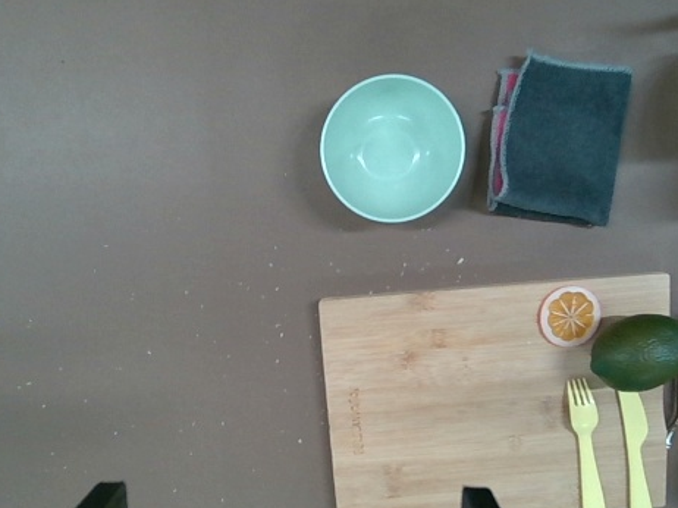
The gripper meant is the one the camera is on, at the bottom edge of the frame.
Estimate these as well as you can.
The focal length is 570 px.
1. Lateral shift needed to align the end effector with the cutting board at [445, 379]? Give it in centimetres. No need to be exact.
Right: 12 cm
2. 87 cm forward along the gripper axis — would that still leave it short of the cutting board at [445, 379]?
No
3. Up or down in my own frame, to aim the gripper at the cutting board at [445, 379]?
Down
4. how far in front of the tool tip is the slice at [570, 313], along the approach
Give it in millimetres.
363 mm
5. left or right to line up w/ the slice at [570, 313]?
Right
